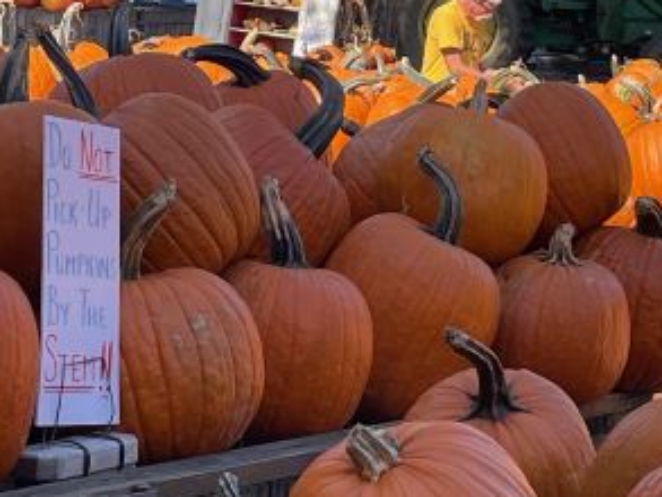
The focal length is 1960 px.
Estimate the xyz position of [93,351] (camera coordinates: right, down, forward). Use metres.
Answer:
(-0.35, 0.15, 2.94)

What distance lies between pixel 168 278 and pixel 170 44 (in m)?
4.24

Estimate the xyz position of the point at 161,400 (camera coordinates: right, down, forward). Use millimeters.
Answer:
(-263, 237, 3088)

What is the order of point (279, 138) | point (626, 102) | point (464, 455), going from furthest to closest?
point (626, 102) > point (279, 138) > point (464, 455)

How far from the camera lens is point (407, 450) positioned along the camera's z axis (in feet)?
8.59

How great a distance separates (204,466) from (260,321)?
373mm

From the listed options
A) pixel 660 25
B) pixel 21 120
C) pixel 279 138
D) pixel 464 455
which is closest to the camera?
pixel 464 455

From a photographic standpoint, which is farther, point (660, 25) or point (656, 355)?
point (660, 25)

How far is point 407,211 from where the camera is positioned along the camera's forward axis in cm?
410

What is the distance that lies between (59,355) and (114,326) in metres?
0.11

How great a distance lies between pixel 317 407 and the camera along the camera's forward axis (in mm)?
3452

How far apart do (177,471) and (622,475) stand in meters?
0.69

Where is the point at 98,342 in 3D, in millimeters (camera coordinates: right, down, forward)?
(-345, 139, 2946)

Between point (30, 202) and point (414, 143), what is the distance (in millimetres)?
1196

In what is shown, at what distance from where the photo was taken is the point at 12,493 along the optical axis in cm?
278

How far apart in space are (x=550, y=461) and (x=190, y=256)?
2.43 feet

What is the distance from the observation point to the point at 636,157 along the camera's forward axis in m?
6.50

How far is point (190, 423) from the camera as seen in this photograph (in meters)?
3.14

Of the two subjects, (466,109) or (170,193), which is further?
(466,109)

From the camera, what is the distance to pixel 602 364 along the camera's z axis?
154 inches

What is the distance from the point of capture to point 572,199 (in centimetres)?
448

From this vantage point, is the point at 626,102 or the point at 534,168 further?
the point at 626,102

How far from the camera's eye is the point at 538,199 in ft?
13.7
